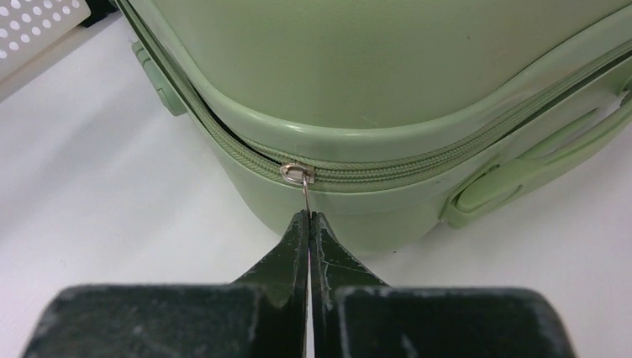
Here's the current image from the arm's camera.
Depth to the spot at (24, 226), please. The depth is 0.28 m.
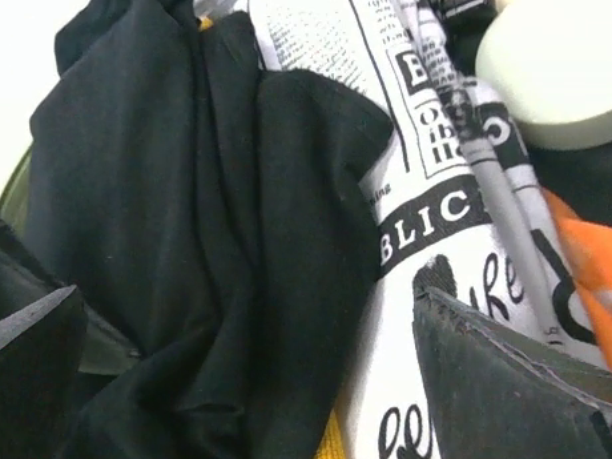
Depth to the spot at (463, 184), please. The depth is 0.18 m.
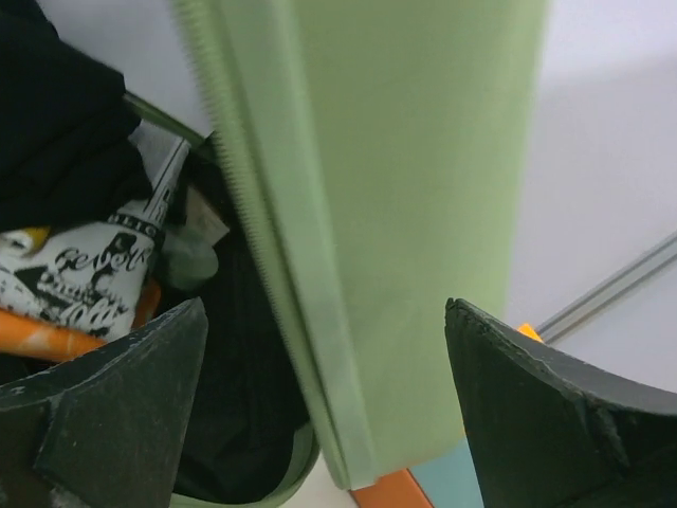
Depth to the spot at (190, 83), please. The depth is 0.63 m.
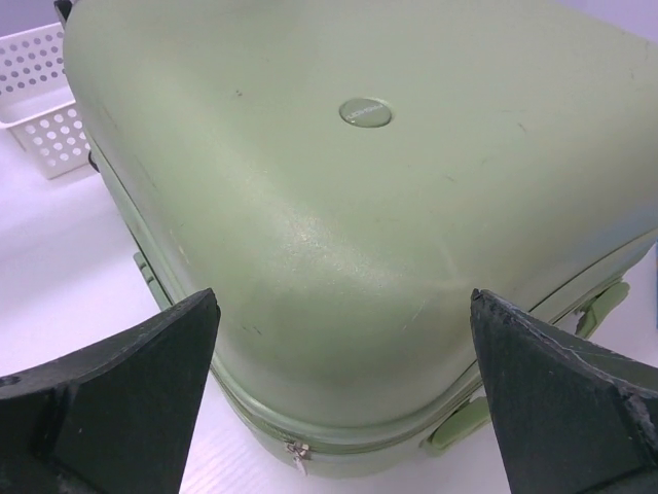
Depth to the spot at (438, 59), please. The depth is 0.26 m.
